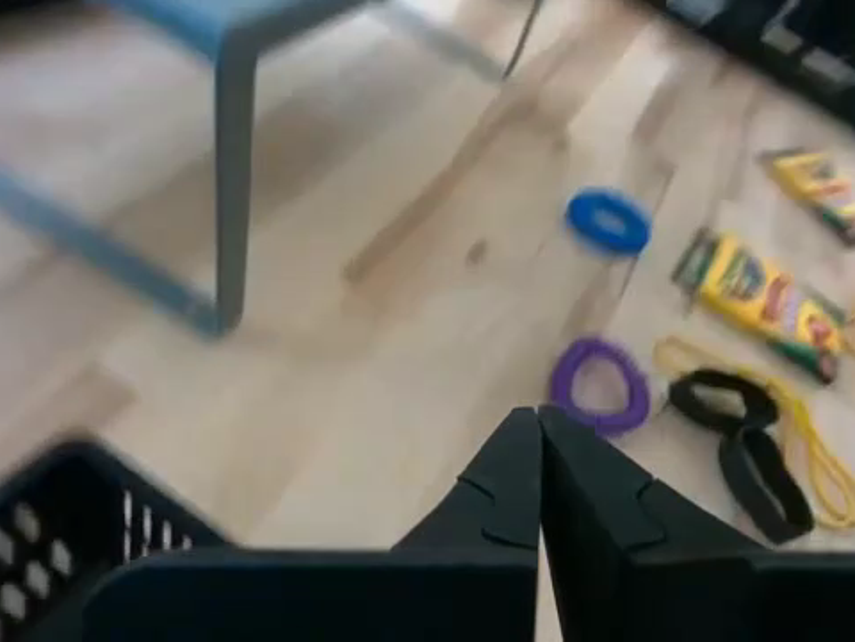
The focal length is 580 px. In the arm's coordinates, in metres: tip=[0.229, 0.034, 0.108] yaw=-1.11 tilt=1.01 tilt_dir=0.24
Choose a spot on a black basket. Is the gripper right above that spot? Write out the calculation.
Black basket: at (18, 553)
Spot straight below the gripper: (400, 574)
Gap right in the picture ≈ -0.109 m
Gap up in the picture ≈ -0.008 m (as if seen from straight overhead; perspective puts the point's pixel above the landing spot)
Picture right, in the arm's axes = (cos(yaw), sin(yaw)) = (cos(-1.11), sin(-1.11)) = (0.445, -0.896)
Picture up, in the arm's axes = (-sin(yaw), cos(yaw)) = (0.896, 0.445)
Move = gap right · picture right + gap up · picture up = -0.109 · (0.445, -0.896) + (-0.008) · (0.896, 0.445) = (-0.056, 0.094) m
Goal = tip + move = (0.229, 0.034) + (-0.056, 0.094) = (0.173, 0.128) m
Distance to move = √((-0.056)² + 0.094²) = 0.109 m
Lined up (within 0.02 m)? 0.109 ≥ 0.02, so no
